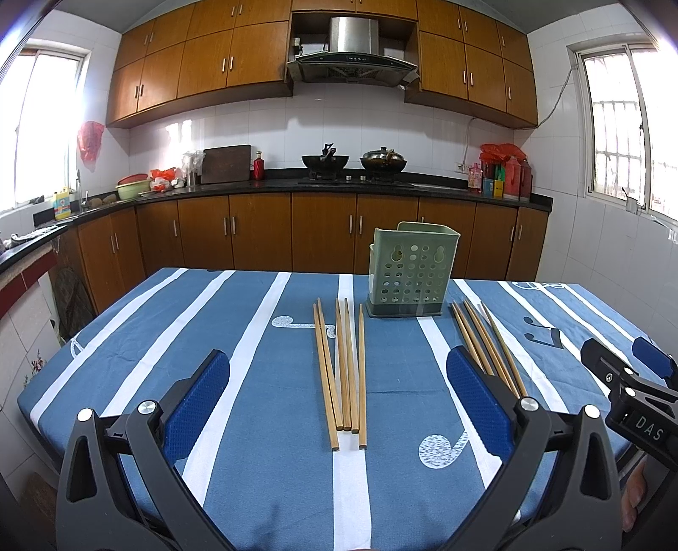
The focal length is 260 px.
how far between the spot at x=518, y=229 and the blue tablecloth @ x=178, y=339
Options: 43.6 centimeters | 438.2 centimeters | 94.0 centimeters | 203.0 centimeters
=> 203.0 centimeters
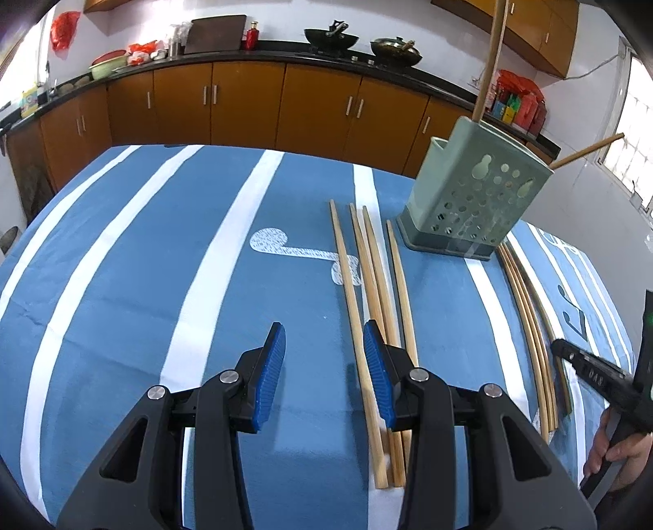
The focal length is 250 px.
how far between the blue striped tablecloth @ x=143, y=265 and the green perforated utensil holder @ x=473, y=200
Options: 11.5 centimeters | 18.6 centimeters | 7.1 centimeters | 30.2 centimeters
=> 30.2 centimeters
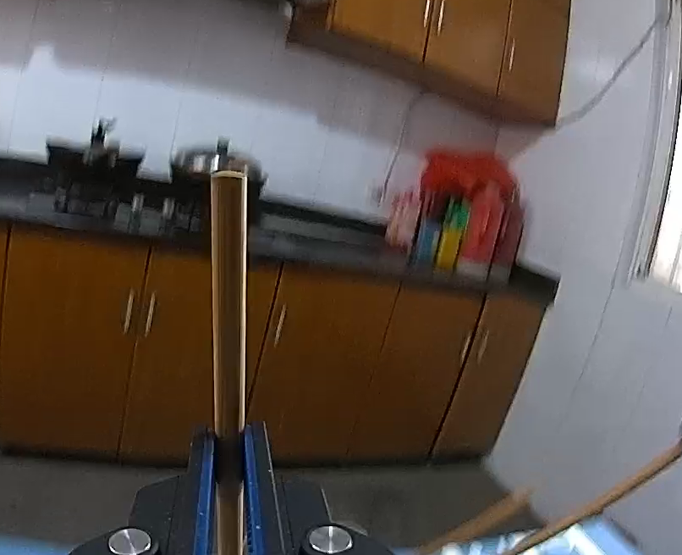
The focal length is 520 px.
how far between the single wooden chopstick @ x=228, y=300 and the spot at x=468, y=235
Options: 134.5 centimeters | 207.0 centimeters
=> 207.0 centimeters
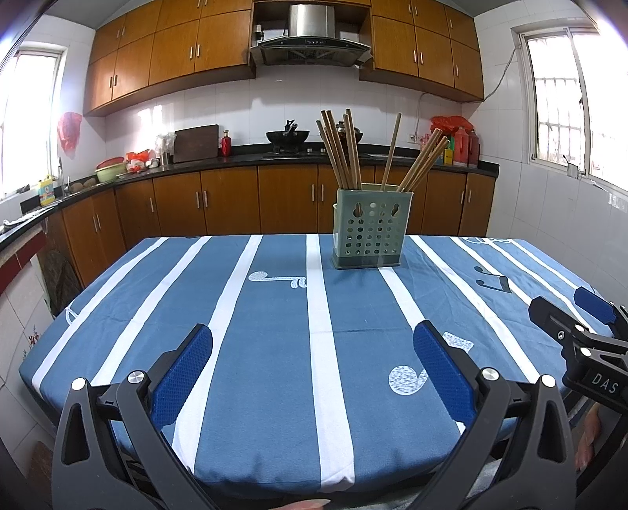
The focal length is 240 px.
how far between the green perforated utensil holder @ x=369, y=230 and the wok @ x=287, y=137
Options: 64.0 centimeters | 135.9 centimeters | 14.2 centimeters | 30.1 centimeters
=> 135.9 centimeters
